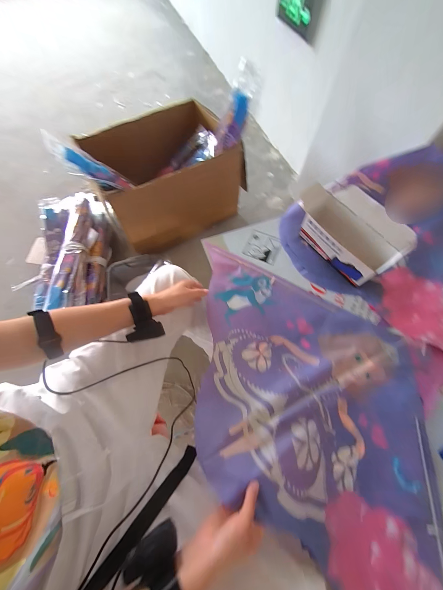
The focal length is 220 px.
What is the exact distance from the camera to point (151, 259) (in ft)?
3.19

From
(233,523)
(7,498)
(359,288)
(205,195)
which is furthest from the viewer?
(205,195)

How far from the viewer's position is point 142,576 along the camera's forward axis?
0.27m

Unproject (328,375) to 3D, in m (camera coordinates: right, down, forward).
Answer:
(0.234, 0.175, 0.474)

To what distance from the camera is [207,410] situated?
44.7 centimetres

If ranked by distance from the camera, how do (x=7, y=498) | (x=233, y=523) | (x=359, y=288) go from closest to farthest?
(x=7, y=498)
(x=233, y=523)
(x=359, y=288)

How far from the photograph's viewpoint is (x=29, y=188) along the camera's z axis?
1.40 metres

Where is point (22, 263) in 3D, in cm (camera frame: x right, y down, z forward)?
(-107.5, -16.8, 117.6)

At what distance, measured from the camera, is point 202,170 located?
0.86m

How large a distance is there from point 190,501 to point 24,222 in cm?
164.0

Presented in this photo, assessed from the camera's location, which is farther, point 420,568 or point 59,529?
point 420,568

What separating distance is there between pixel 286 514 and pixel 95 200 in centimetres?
133.2

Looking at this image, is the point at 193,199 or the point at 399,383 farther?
the point at 193,199

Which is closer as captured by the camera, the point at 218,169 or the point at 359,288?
the point at 359,288

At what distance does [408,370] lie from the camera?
0.48 m

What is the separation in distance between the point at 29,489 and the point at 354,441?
0.51 m

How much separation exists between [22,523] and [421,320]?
0.75 m

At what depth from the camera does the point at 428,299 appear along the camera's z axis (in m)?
0.53

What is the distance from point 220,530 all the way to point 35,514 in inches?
9.51

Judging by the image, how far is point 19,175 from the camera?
1456mm

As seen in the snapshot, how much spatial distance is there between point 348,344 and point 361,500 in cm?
28.5

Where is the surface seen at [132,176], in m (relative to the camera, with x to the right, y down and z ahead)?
(-0.468, -0.627, 1.150)

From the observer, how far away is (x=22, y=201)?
1.35 metres
